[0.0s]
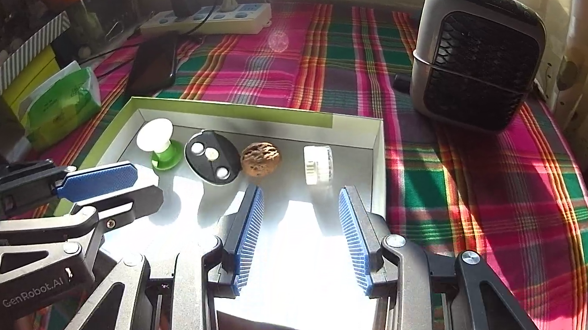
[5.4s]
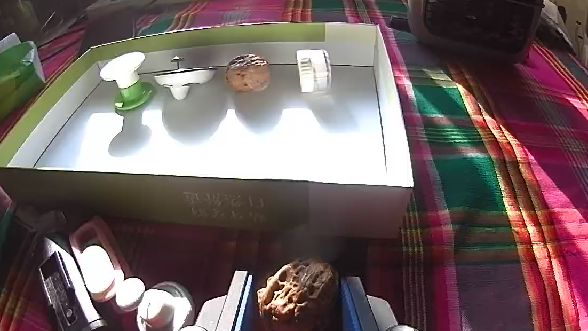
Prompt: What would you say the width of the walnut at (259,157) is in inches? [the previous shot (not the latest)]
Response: About 1.2 inches.

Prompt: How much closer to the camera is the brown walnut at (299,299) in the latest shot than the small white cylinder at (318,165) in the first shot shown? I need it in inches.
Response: 2.9 inches.

